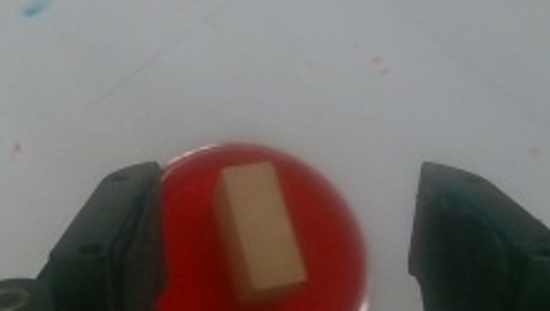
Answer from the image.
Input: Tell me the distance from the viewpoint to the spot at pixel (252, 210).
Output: The z-distance from the camera to the spot at pixel (252, 210) is 14.7 cm.
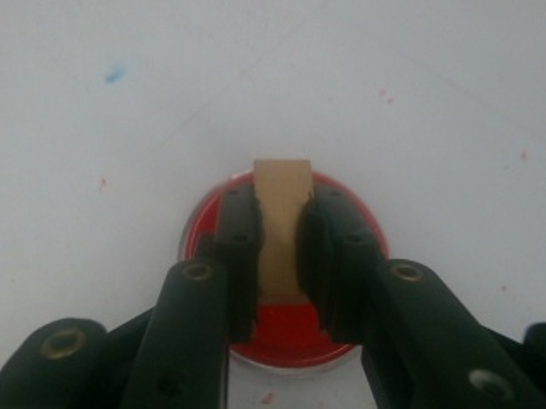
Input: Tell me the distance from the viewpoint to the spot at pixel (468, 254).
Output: The z-distance from the camera to the spot at pixel (468, 254) is 16.6 cm.
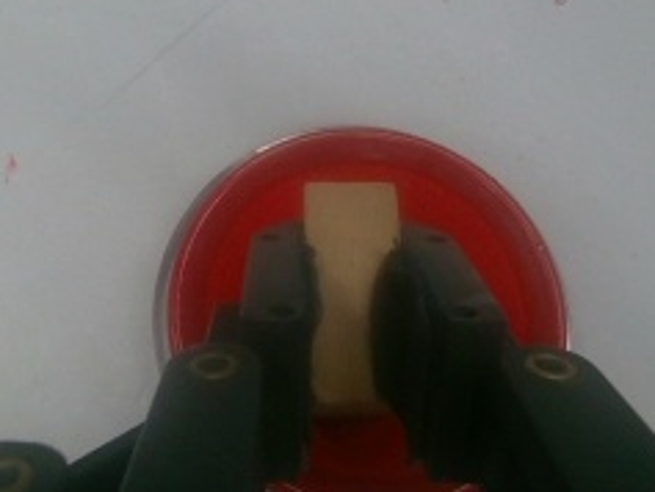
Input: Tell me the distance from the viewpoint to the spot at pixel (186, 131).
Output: The z-distance from the camera to the spot at pixel (186, 131) is 14.0 cm.
